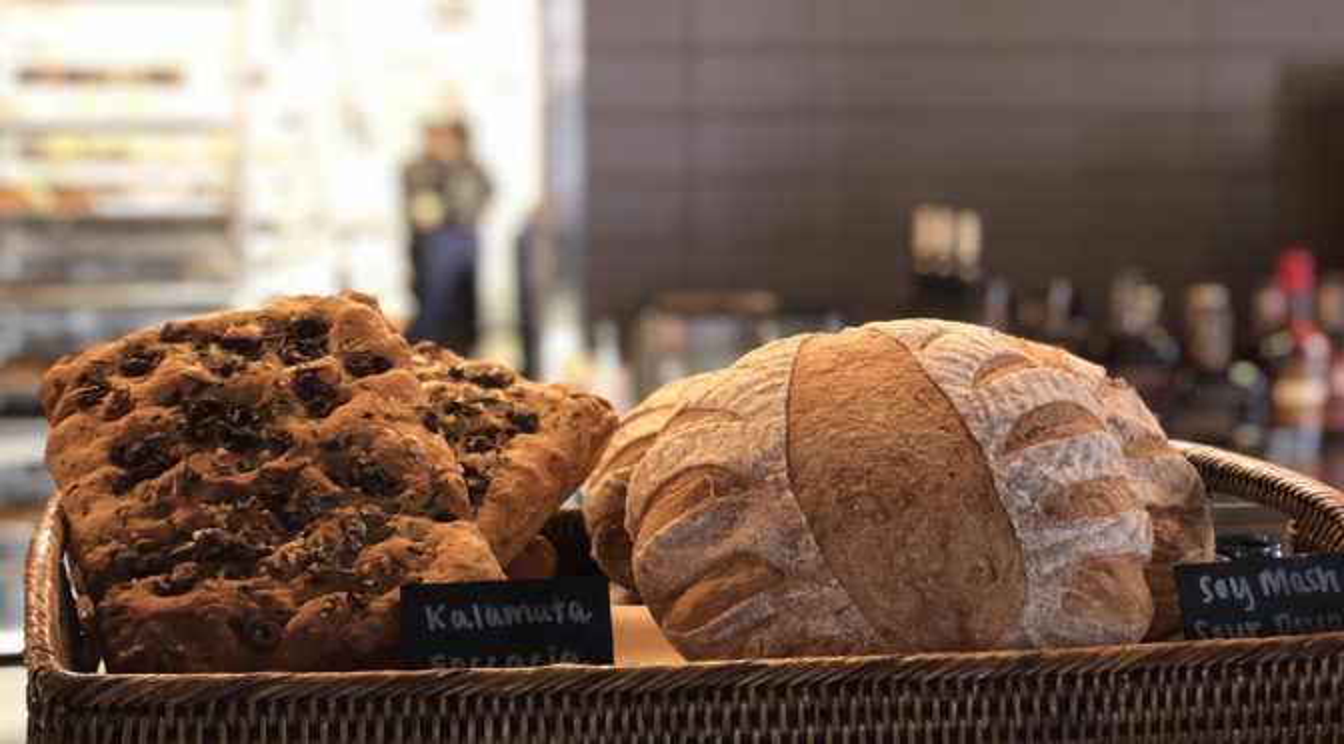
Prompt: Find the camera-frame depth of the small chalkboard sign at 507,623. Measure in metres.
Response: 1.213 metres

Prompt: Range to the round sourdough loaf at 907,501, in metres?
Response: 1.245 metres

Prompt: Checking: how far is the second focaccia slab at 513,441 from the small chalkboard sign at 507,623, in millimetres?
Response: 174 millimetres

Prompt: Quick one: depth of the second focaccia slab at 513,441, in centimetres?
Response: 136.8 centimetres

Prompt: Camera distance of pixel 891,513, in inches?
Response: 49.0 inches

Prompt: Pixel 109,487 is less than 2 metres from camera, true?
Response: yes

